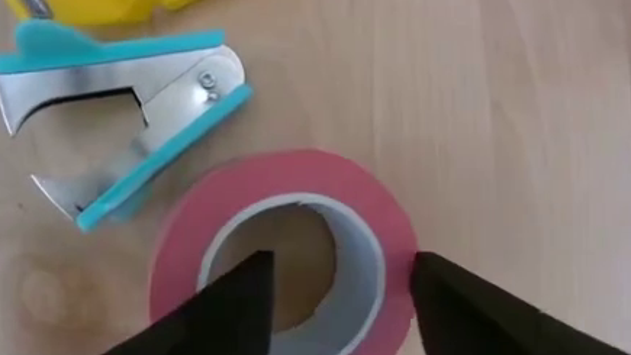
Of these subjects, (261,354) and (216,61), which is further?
(216,61)

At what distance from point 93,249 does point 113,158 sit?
0.026m

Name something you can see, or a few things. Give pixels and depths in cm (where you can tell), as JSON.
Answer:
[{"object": "teal staple remover", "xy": [179, 99], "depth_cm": 11.9}, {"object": "pink tape roll", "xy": [283, 280]}]

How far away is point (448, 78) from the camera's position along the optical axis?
143 millimetres

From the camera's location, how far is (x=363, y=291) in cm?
11.4

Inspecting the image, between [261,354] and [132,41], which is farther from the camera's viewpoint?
[132,41]

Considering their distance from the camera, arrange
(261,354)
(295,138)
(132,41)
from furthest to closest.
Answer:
(295,138) → (132,41) → (261,354)

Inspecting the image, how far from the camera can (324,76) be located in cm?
13.6

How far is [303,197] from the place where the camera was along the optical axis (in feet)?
0.341

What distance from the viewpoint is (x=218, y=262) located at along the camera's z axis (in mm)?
126

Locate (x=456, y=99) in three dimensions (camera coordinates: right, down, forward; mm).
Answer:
(42, -24, 143)

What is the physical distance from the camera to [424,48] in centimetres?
14.2

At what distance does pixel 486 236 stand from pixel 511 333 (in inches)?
3.19

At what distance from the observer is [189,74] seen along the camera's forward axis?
0.119m

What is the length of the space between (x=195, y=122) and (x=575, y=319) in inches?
5.16

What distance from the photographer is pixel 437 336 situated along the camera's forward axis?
9.1cm

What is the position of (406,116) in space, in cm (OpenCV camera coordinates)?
(2.7, -1.8, 14.1)

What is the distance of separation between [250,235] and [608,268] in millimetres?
115
